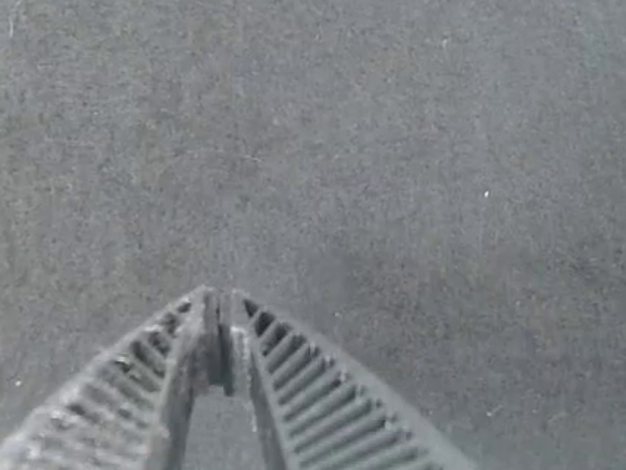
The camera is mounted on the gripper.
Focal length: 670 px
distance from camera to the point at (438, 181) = 19.1cm.
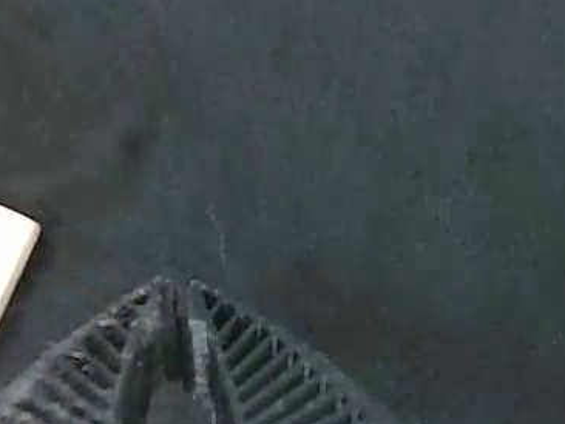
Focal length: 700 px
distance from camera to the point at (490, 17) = 18.9cm.
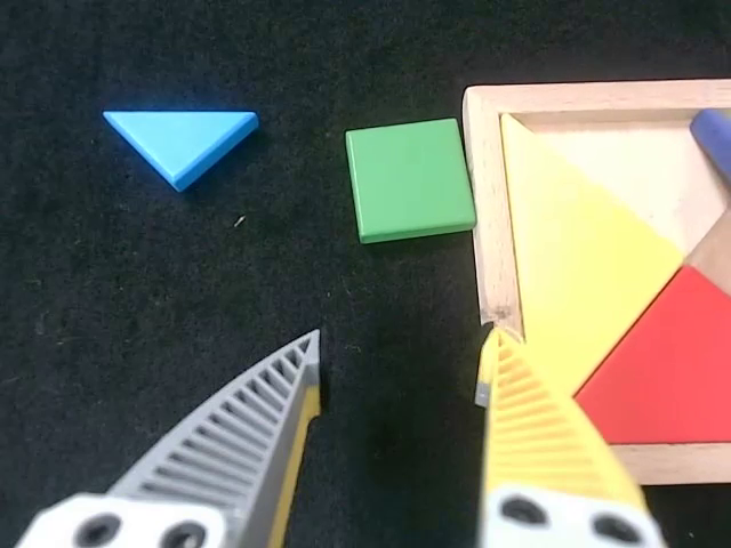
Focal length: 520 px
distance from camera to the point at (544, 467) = 8.0cm.
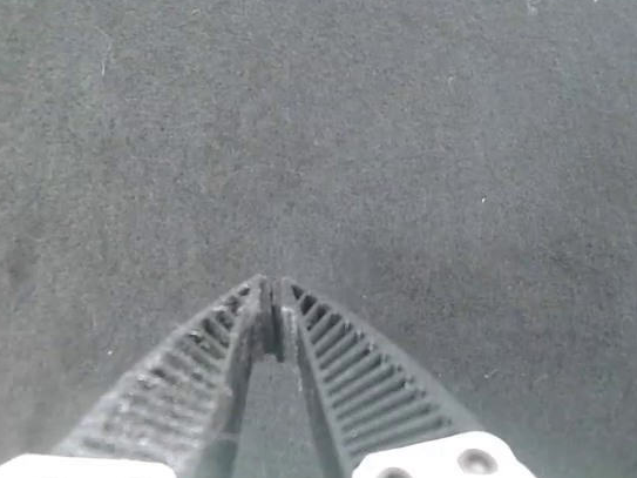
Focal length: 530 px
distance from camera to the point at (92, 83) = 18.9cm.
